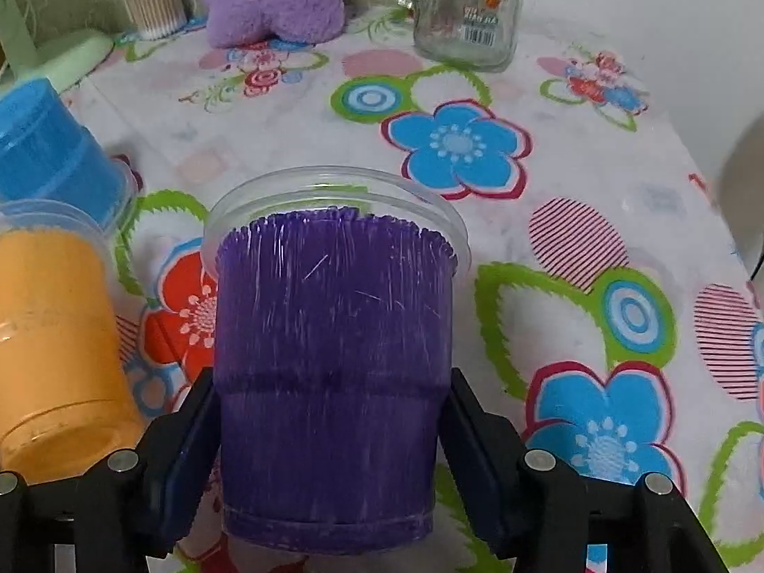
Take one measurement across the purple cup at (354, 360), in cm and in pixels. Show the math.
Actual size: about 5.4 cm
Opposite edges: (215, 360), (451, 360)
Apparent size = 451 - 215 = 236 px
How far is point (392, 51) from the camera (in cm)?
29.4
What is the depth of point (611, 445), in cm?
12.0
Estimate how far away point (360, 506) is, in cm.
7.4
